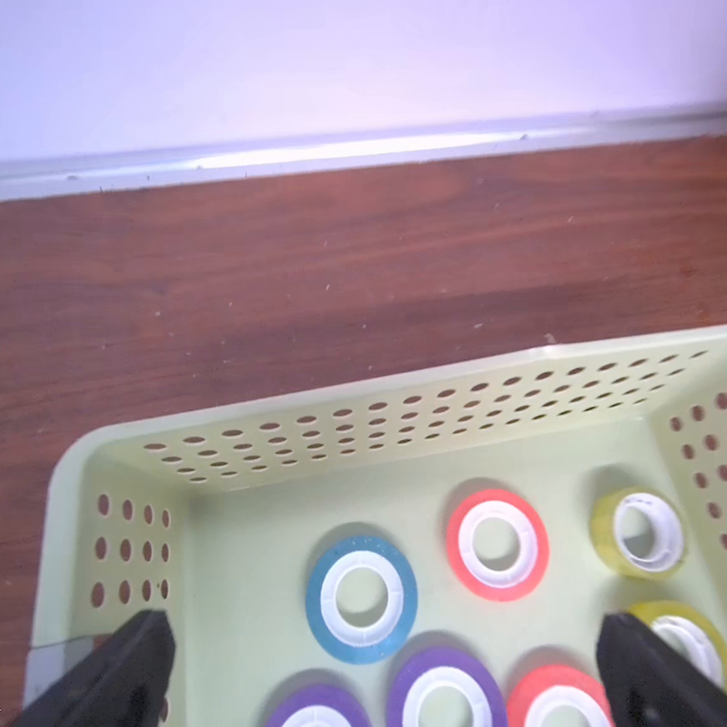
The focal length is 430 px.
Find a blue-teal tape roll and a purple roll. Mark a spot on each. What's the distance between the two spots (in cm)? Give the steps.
Blue-teal tape roll: pixel (354, 643), depth ≈ 19.9 cm
Purple roll: pixel (439, 667), depth ≈ 19.7 cm
Difference across the image ≈ 4.0 cm
Depth difference = 19.9 - 19.7 = 0.2 cm
Distance = √(difference across the image² + depth difference²) = √(4.0² + 0.2²) = 4.0 cm
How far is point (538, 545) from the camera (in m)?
0.22
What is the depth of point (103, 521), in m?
0.15
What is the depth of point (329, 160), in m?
0.33
